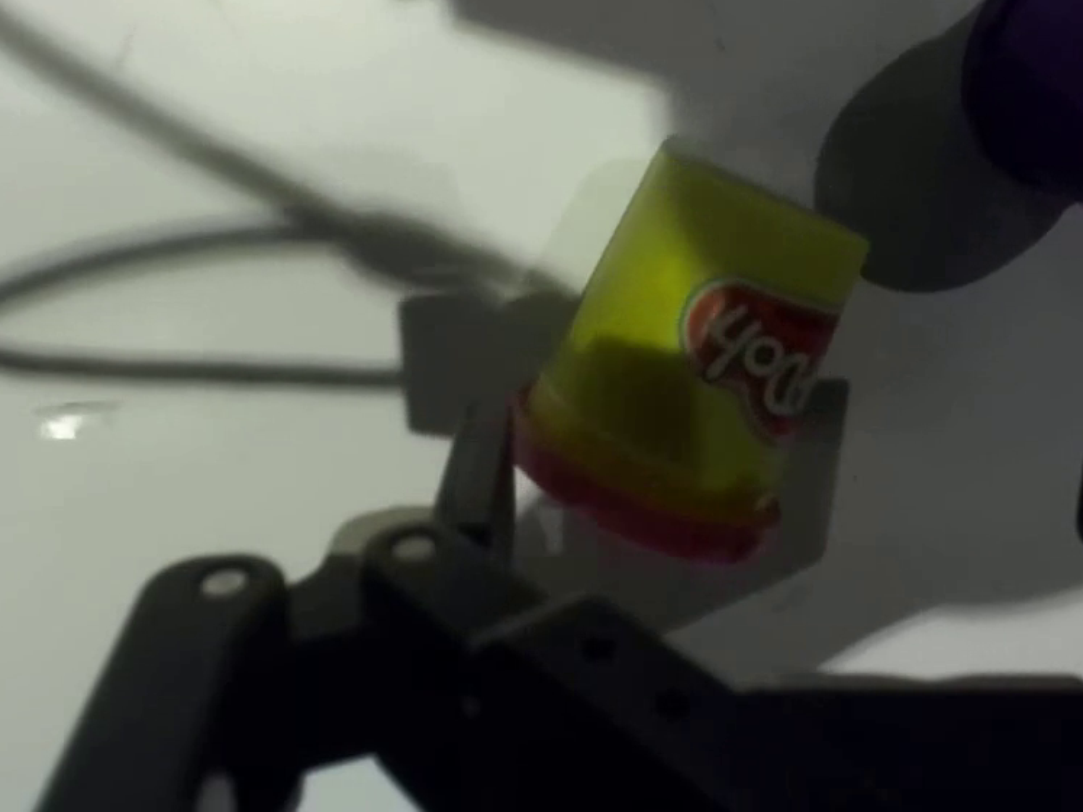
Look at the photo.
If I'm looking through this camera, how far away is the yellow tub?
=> 16.0 cm
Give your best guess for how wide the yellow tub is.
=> 4.0 cm
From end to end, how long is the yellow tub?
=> 5.8 cm
